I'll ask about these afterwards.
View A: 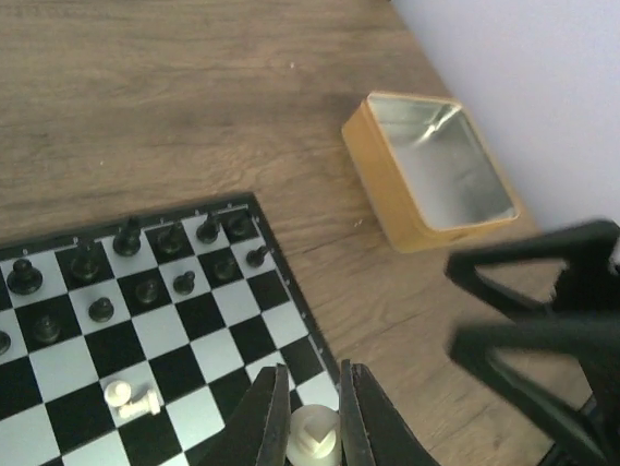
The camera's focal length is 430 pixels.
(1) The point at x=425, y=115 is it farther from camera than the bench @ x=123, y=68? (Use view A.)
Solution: yes
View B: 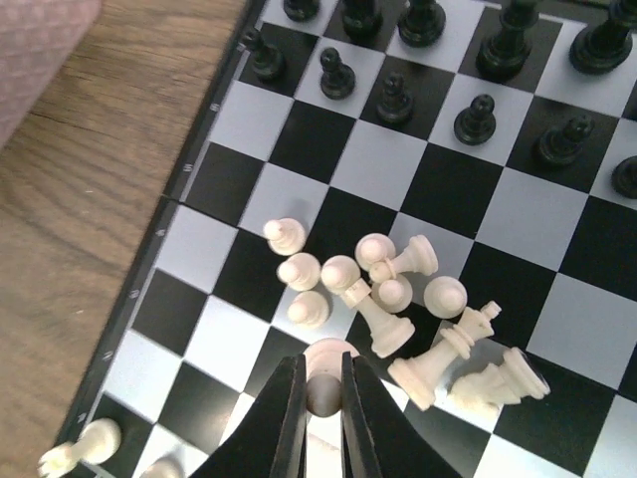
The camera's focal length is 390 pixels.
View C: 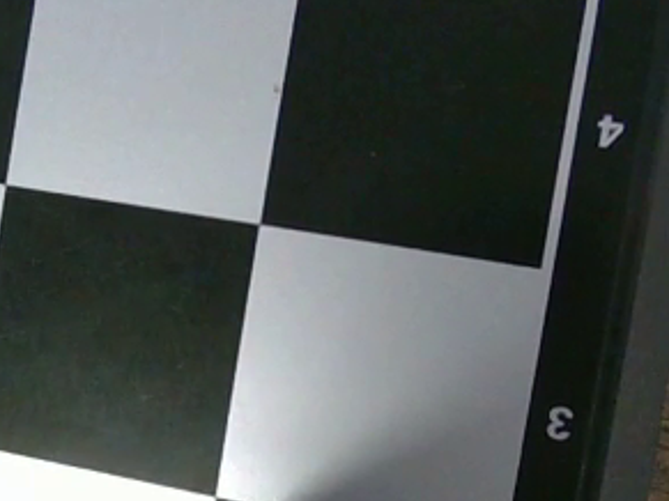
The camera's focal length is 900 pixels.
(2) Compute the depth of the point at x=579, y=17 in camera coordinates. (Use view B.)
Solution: 0.153 m
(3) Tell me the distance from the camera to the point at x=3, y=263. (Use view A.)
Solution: 0.279 m
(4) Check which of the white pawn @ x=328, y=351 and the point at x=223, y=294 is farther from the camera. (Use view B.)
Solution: the point at x=223, y=294
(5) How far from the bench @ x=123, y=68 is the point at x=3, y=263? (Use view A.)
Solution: 0.229 m
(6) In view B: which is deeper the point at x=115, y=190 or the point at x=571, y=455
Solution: the point at x=115, y=190
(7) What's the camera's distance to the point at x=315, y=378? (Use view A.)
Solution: 0.084 m
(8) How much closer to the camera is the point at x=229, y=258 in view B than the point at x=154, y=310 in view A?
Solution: 0.136 m
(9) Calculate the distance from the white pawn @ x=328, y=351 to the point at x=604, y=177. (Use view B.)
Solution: 0.123 m
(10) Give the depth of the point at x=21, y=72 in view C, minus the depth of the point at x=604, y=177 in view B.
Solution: -0.036 m
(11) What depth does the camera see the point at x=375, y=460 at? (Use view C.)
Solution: 0.099 m
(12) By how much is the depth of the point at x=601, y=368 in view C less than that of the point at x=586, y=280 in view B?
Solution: 0.046 m
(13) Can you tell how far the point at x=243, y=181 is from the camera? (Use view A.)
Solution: 0.424 m
